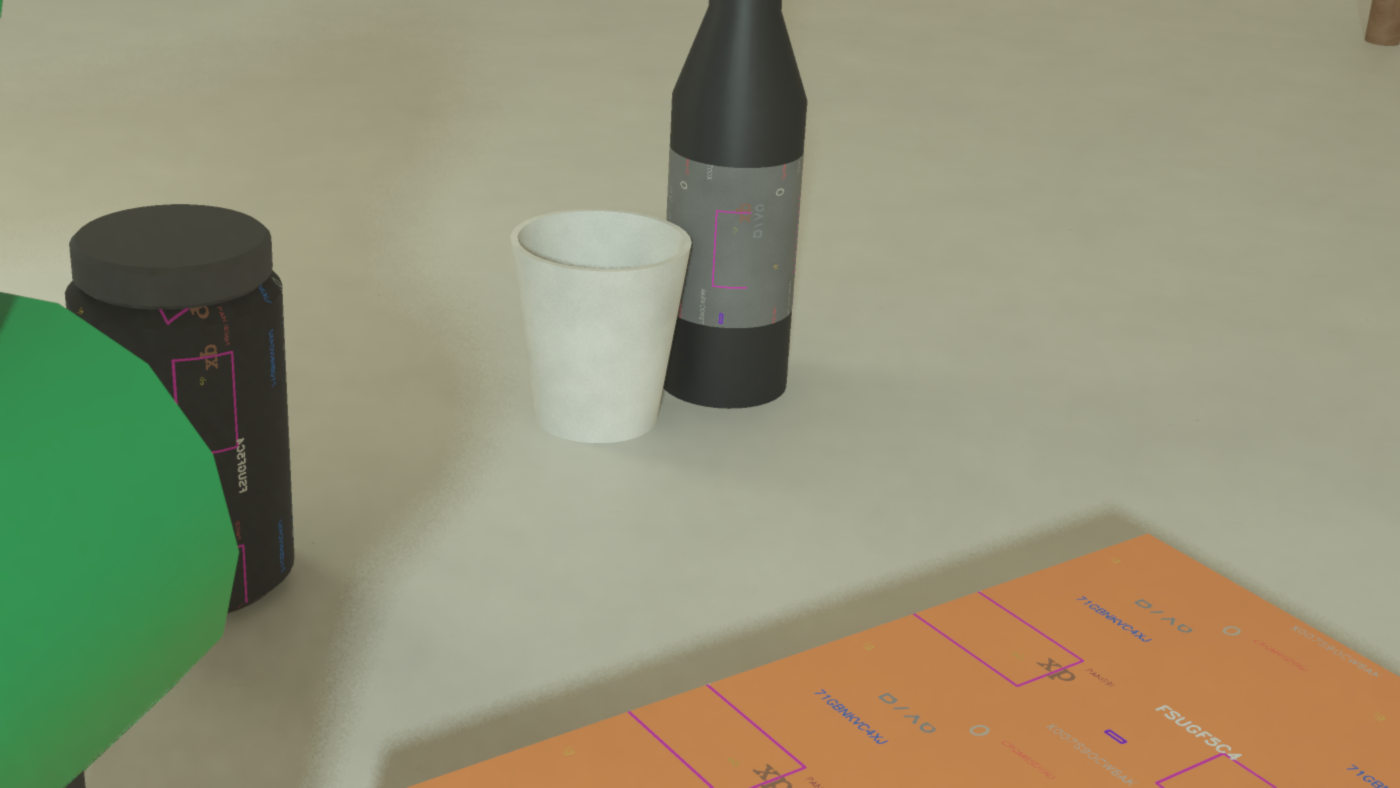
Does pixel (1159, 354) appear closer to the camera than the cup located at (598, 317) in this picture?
no
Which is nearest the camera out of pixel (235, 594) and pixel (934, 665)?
The nearer one is pixel (934, 665).
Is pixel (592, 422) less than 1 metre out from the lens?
yes
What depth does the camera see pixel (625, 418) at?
I'd say 0.837 metres.
